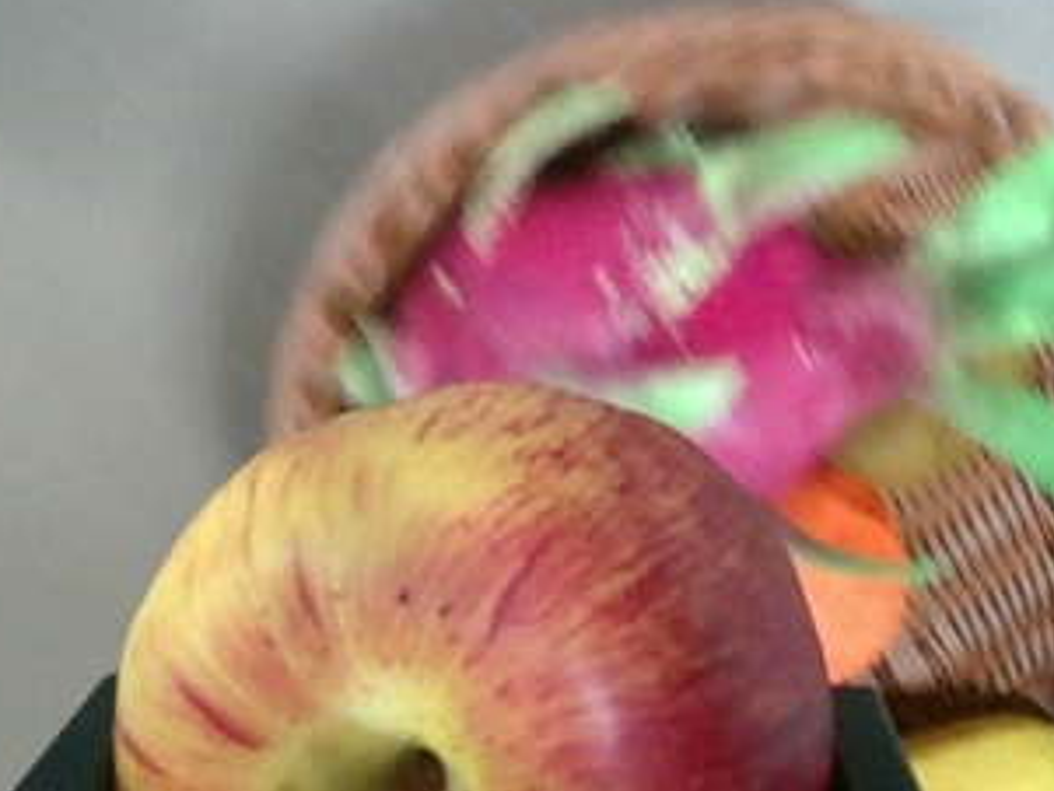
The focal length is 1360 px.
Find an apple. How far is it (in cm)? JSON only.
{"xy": [474, 715], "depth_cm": 11.3}
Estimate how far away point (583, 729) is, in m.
0.111
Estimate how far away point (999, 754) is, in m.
0.423
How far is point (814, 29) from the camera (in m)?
0.327
